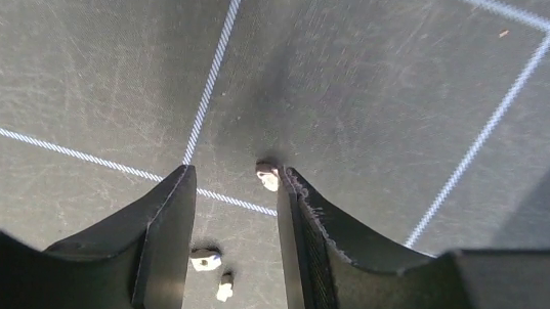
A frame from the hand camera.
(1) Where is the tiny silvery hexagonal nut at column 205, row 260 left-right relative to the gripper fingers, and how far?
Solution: 0.015m left.
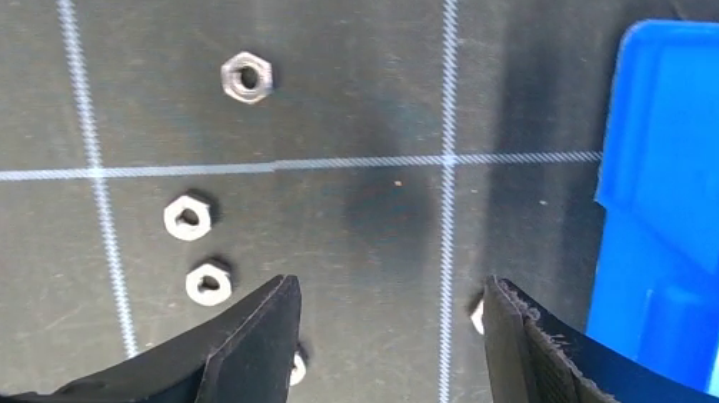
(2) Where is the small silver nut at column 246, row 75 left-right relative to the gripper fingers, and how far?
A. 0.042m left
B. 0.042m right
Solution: A
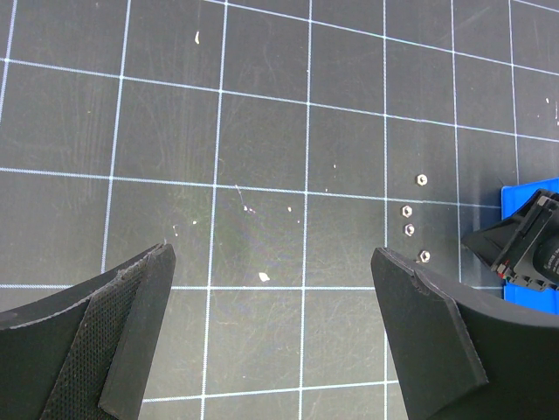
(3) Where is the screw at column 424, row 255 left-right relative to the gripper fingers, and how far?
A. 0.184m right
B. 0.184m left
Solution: A
